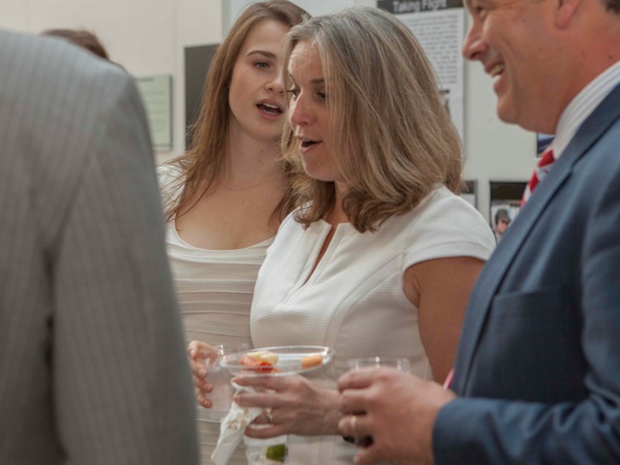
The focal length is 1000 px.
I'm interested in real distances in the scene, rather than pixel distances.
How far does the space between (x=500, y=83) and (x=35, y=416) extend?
0.80m

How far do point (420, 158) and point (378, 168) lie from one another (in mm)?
111

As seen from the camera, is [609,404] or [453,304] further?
[453,304]

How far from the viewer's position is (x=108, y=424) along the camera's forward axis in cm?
107

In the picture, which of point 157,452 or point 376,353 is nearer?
point 157,452

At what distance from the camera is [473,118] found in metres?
3.67

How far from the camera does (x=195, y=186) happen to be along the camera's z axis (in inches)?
115

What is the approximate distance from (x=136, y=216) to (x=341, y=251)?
1203 mm

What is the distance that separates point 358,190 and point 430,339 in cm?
41

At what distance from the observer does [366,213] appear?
2.20 m

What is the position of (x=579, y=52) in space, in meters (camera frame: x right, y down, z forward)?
(0.37, -0.25, 1.37)

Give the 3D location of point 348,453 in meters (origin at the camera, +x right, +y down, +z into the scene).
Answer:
(0.08, 0.46, 2.08)

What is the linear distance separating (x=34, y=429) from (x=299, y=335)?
1072 millimetres

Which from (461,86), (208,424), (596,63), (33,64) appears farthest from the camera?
(461,86)

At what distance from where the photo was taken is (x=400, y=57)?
2307 millimetres

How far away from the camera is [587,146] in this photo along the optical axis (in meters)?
1.34

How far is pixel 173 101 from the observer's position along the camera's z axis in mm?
4476

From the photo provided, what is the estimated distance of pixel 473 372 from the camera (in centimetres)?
137

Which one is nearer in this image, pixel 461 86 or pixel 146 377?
pixel 146 377

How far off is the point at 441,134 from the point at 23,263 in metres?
1.45

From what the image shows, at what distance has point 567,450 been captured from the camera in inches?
46.8

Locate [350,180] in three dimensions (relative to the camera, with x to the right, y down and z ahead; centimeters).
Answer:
(9, -12, 224)

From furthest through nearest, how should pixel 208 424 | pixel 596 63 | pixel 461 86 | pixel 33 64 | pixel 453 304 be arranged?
pixel 461 86
pixel 208 424
pixel 453 304
pixel 596 63
pixel 33 64
